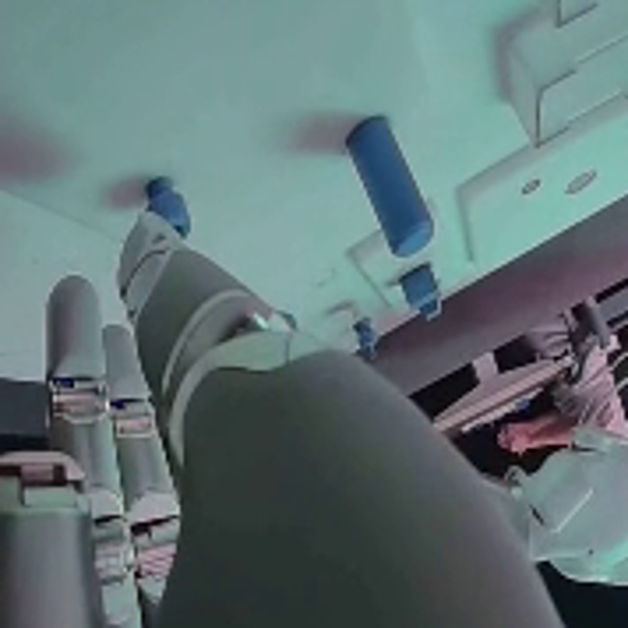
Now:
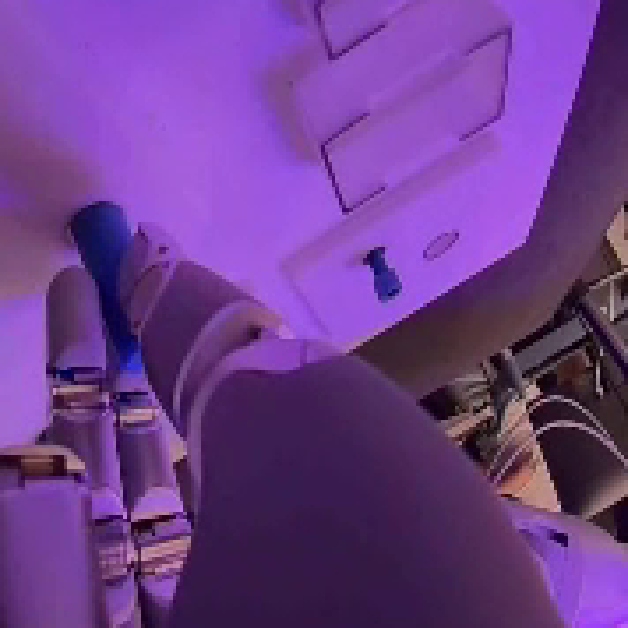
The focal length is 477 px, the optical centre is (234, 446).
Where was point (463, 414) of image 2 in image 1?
[543, 361]
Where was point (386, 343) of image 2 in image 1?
[512, 271]
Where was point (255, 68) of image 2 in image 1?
[495, 23]
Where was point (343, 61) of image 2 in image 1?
[565, 29]
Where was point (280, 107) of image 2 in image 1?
[501, 55]
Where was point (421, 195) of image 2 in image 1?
[578, 139]
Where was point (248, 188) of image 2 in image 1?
[460, 118]
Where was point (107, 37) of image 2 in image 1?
out of view
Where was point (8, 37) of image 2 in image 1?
out of view
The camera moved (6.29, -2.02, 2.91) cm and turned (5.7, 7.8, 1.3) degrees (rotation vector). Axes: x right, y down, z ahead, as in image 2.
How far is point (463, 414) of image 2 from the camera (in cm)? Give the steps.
In image 1: (543, 361)
Lens distortion: too large to triangulate
Depth ≈ 167.2 cm
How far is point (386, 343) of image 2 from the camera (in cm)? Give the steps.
In image 1: (512, 271)
Lens distortion: too large to triangulate
Depth ≈ 38.9 cm
